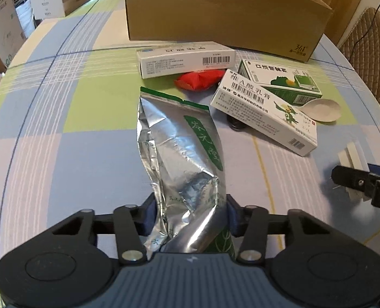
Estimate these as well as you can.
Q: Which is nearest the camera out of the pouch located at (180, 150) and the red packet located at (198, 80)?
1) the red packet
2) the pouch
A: 2)
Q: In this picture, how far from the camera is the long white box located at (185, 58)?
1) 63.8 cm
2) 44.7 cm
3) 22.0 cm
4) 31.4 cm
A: 3)
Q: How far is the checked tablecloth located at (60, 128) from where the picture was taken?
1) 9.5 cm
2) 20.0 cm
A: 2)
